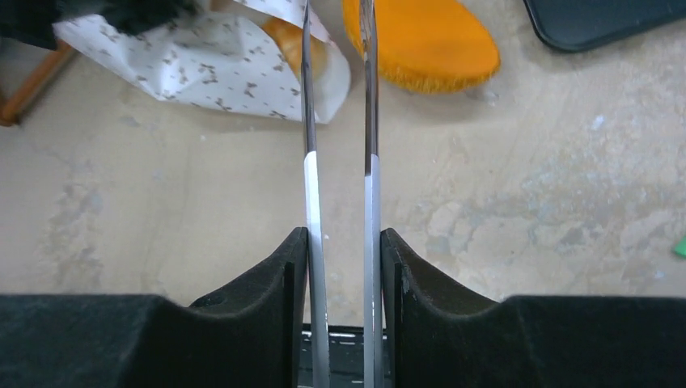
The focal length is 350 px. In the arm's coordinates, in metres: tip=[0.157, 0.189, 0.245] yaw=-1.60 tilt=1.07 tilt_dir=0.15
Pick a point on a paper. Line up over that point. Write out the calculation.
Paper: at (205, 62)
Spot straight below the gripper: (416, 243)
Offset right in the image ≈ -0.205 m
Offset up in the image ≈ 0.191 m
Image right, in the arm's axes = (cos(yaw), sin(yaw)) = (cos(-1.60), sin(-1.60)) = (-0.029, -1.000)
Image up, in the arm's axes = (-sin(yaw), cos(yaw)) = (1.000, -0.029)
Move = offset right * image right + offset up * image up = -0.205 * (-0.029, -1.000) + 0.191 * (1.000, -0.029) = (0.197, 0.199) m
Goal = tip + move = (0.157, 0.189) + (0.197, 0.199) = (0.354, 0.388) m
Length of the move = sqrt(0.197^2 + 0.199^2) = 0.280 m
Lined up before the move (within 0.02 m)? 0.280 >= 0.02, so no
